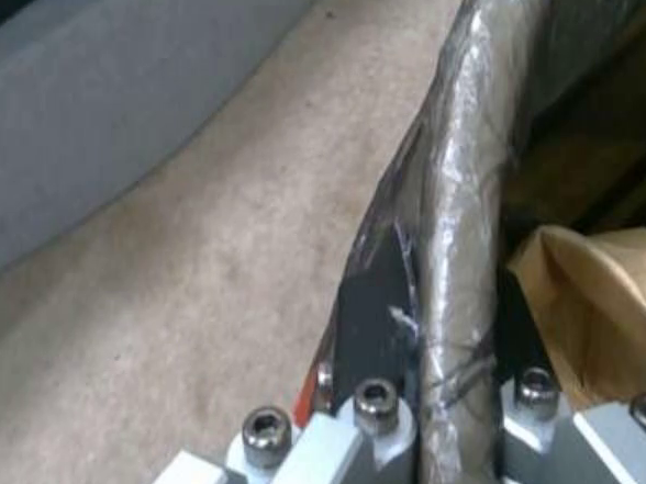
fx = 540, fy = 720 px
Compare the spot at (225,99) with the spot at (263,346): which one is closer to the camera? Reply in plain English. I'd say the spot at (263,346).
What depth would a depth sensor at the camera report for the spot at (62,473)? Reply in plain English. 468 mm or so.
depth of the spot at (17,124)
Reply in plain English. Somewhere near 473 mm.
